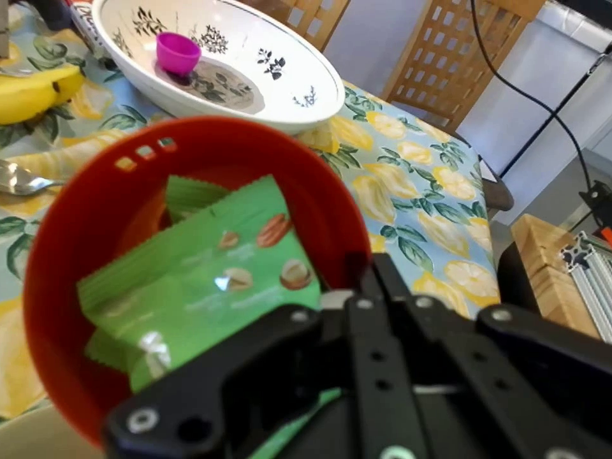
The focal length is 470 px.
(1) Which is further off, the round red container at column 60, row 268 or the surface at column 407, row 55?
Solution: I'd go with the surface at column 407, row 55.
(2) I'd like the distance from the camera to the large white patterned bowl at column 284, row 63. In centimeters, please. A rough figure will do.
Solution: I'd say 72 cm.
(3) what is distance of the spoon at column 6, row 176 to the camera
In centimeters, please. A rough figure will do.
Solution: Approximately 37 cm.
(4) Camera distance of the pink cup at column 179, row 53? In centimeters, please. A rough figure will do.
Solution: 58 cm, roughly.
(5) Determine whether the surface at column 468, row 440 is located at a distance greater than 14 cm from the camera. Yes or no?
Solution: No
